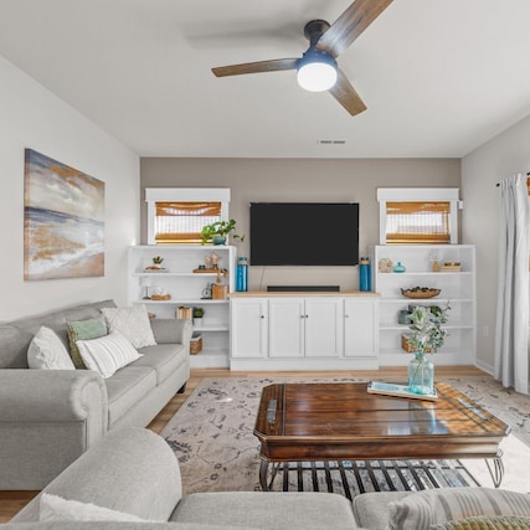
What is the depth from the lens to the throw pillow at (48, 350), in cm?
220.7
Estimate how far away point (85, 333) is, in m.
2.679
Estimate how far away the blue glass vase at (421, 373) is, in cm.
243.2
